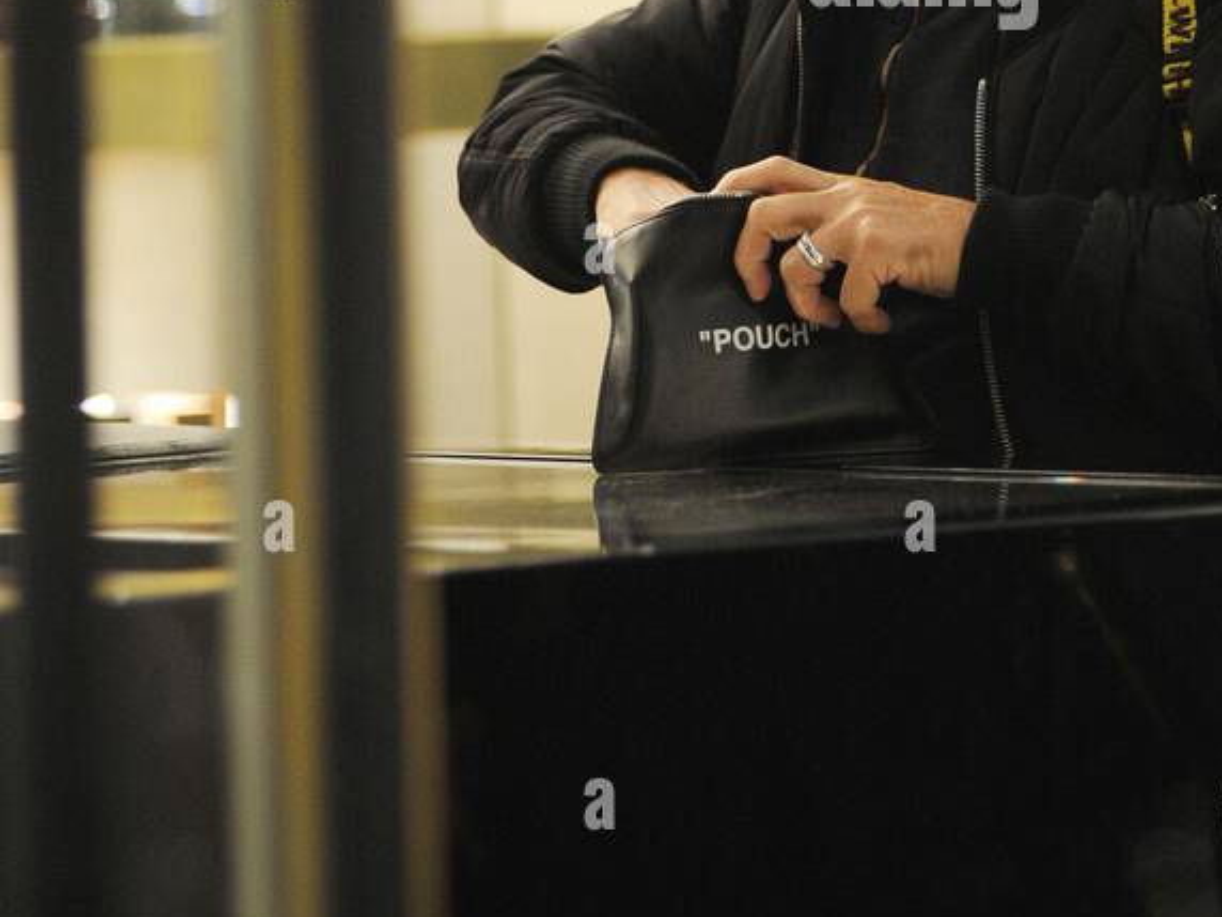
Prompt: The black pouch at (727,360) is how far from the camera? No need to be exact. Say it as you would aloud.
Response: three hundred eighteen centimetres

